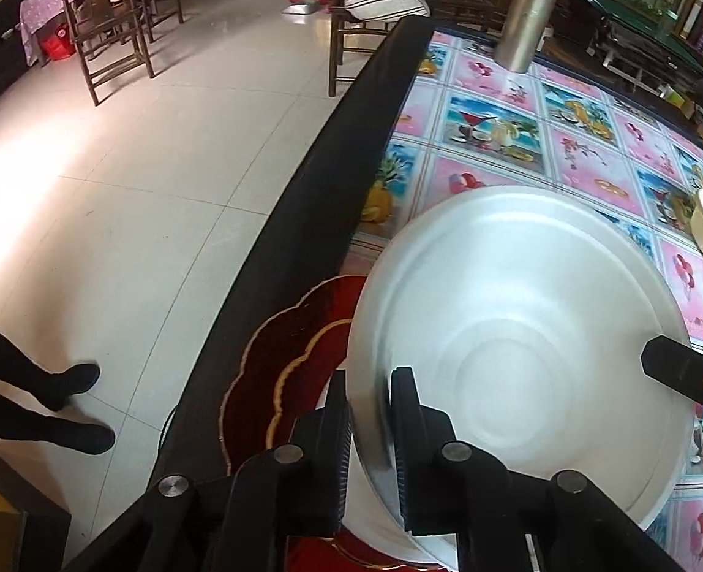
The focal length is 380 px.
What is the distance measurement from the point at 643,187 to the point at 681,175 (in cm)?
16.7

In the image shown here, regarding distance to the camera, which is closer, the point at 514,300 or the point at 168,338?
the point at 514,300

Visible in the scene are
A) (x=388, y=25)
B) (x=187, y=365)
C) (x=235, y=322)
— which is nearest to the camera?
(x=235, y=322)

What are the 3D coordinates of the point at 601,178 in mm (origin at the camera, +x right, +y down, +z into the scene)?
(309, -133, 380)

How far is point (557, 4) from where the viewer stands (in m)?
1.797

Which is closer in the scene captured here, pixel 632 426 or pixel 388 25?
pixel 632 426

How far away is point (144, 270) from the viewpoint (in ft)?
3.786

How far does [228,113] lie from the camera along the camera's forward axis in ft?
5.289

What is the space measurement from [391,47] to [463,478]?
0.597 m

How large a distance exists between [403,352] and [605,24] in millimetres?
2086

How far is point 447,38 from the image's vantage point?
0.546 meters

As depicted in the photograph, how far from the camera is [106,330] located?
1.035 metres

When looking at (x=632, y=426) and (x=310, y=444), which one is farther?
(x=632, y=426)

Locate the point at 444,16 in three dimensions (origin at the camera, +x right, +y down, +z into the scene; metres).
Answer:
(0.503, -1.516, 1.683)

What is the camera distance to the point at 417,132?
38.6 centimetres

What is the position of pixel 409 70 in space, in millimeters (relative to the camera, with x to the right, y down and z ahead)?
(79, -300, 462)

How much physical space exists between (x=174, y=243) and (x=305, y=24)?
2045 millimetres

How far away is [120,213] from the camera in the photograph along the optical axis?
1274 mm

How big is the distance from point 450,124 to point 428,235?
0.328 m

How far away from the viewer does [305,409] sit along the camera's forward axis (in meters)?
0.211

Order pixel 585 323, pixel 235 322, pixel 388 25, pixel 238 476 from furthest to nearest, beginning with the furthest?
pixel 388 25 > pixel 235 322 > pixel 585 323 > pixel 238 476

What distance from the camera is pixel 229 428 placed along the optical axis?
18.0 centimetres

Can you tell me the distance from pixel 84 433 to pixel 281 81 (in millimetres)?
1820
